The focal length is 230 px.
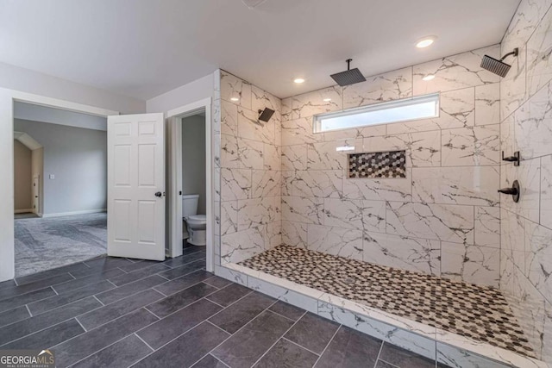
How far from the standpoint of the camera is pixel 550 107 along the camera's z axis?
3.98 ft

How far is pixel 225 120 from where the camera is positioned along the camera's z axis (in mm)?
2791

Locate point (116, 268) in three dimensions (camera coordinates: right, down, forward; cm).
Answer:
(-206, 110, 295)

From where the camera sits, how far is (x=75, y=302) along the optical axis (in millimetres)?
2127

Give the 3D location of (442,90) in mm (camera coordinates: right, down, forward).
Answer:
(1784, -996, 2430)

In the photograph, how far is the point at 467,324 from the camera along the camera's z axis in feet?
5.38

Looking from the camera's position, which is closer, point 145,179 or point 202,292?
point 202,292

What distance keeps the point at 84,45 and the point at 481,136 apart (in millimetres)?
3982

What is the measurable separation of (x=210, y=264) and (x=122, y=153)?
2073 millimetres

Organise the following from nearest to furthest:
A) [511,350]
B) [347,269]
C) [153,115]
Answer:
[511,350], [347,269], [153,115]

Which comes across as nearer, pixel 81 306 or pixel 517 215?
pixel 517 215

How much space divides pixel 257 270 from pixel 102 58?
9.47 ft

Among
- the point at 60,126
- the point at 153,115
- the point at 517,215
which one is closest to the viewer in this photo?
the point at 517,215

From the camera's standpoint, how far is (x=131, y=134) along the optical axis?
10.8ft

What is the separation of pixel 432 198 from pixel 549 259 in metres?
1.31

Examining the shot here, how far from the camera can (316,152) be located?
332cm

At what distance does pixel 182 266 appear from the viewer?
3.03 m

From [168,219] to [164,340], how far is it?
2.09 m

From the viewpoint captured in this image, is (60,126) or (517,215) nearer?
(517,215)

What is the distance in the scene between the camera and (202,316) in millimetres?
1931

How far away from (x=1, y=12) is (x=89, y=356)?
2.63 metres

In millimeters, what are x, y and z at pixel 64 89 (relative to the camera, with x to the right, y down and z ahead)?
(-2732, -1224, 2932)

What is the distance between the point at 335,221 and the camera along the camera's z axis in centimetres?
314
